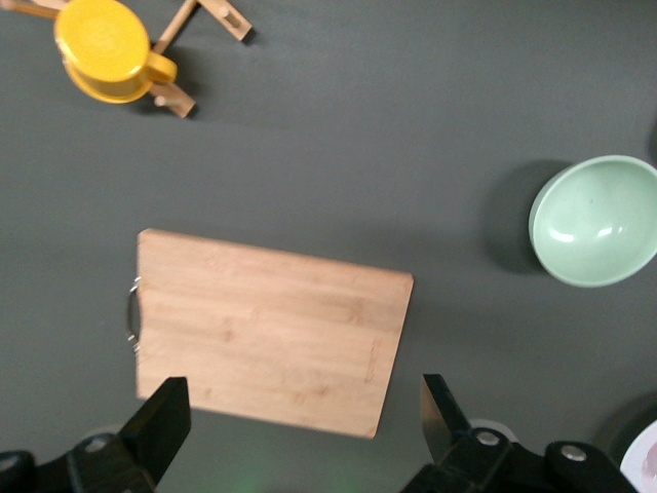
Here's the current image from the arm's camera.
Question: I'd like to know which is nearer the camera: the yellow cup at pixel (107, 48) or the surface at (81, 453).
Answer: The surface at (81, 453)

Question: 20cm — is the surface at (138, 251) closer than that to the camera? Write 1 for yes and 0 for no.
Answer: 0

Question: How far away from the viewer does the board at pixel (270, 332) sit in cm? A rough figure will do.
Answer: About 50cm

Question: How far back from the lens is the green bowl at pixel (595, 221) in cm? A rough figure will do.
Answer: About 44cm

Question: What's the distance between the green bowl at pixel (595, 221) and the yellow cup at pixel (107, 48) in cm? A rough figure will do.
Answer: About 51cm

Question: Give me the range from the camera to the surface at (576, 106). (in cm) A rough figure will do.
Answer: About 42cm

